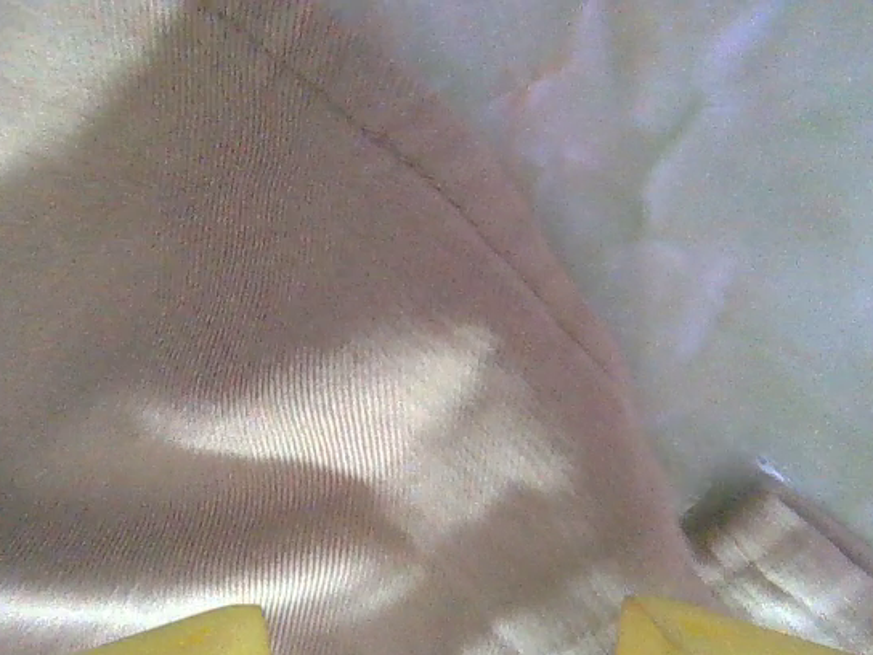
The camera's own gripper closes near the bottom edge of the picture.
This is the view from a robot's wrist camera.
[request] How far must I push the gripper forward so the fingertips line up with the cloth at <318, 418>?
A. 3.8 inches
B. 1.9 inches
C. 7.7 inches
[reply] B. 1.9 inches
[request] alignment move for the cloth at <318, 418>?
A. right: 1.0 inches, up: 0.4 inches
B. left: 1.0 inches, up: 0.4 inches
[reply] B. left: 1.0 inches, up: 0.4 inches
